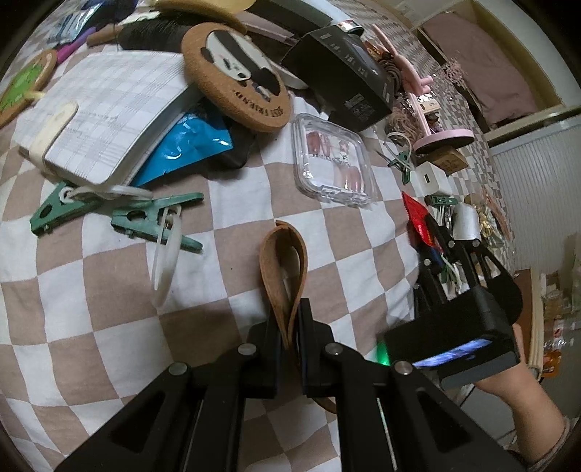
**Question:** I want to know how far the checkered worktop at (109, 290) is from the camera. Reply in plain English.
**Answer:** In this image, the depth of the checkered worktop at (109, 290) is roughly 3.3 inches.

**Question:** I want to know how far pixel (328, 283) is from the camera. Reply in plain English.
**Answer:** In this image, the depth of pixel (328, 283) is roughly 5.8 inches.

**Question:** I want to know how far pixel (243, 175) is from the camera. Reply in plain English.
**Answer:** In this image, the depth of pixel (243, 175) is roughly 5.2 inches.

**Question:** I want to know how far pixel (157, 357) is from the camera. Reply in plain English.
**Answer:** In this image, the depth of pixel (157, 357) is roughly 3.5 inches.

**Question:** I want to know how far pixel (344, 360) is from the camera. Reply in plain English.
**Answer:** In this image, the depth of pixel (344, 360) is roughly 2.8 inches.

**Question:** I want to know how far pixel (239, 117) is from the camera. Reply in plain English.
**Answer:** In this image, the depth of pixel (239, 117) is roughly 3.9 inches.

